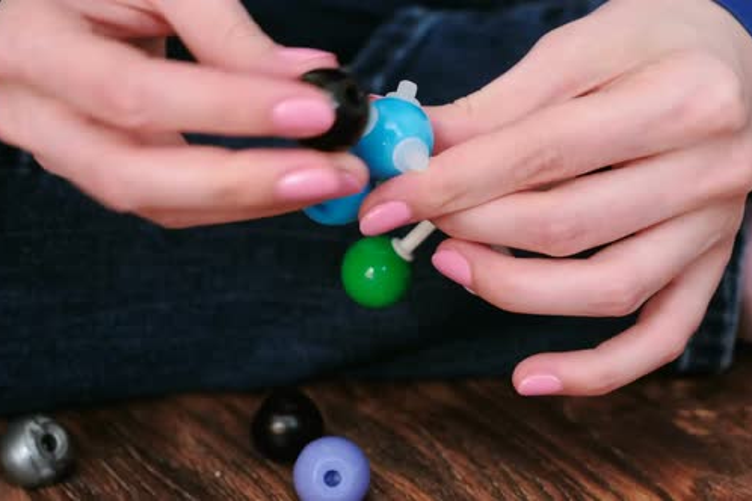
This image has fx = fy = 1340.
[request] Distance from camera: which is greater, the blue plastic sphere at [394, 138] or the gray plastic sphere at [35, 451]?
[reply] The gray plastic sphere, by depth.
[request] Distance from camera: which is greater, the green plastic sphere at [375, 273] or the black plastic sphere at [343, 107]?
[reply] The green plastic sphere, by depth.
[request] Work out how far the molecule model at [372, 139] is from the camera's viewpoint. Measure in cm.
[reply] It's roughly 30.2 centimeters from the lens.
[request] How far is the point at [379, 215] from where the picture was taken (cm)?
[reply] The camera is 30.5 centimeters from the point at [379, 215].
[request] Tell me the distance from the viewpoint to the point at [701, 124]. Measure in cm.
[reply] About 31.5 centimeters from the camera.
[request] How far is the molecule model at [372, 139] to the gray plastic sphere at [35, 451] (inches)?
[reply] Just about 5.1 inches.
